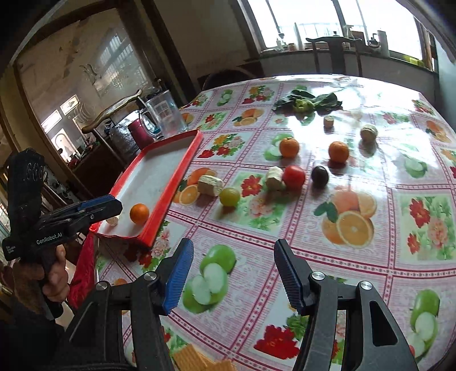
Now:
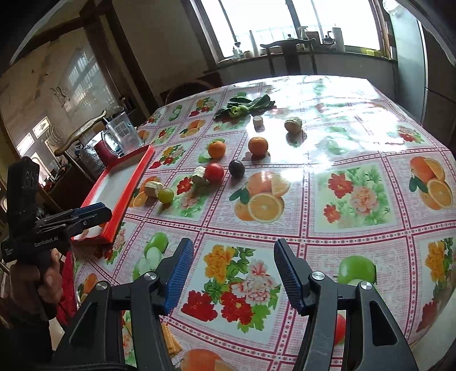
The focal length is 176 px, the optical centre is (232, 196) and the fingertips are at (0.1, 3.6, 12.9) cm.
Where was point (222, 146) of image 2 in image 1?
[296, 145]
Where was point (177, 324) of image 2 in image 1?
[246, 361]
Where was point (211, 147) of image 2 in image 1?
[283, 143]
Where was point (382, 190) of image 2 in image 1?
[451, 225]
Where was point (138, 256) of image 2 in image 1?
[191, 272]
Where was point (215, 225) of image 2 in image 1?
[300, 245]
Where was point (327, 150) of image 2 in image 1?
[404, 170]
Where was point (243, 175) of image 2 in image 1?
[326, 185]
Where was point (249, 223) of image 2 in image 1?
[340, 247]
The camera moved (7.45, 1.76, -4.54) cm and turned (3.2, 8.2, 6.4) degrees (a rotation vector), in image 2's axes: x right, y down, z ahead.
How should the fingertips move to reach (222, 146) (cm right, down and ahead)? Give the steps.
Match in image 1: (296, 145)
Lens distortion: too large to triangulate
Depth ≈ 31.6 cm
Right of the camera ≈ -1.9 cm
Down from the camera ≈ -9.2 cm
From the fingertips = (right, down, depth) − fingertips = (-1.9, -9.2, 31.6) − (0.1, 3.6, 12.9) = (-2.0, -12.8, 18.7) cm
Between the fingers? no
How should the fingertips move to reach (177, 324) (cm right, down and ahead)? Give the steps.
Match in image 1: (246, 361)
Lens distortion: too large to triangulate
Depth ≈ 14.5 cm
Right of the camera ≈ -5.9 cm
Down from the camera ≈ 13.7 cm
From the fingertips = (right, down, depth) − fingertips = (-5.9, 13.7, 14.5) − (0.1, 3.6, 12.9) = (-6.0, 10.1, 1.6) cm
Between the fingers? no
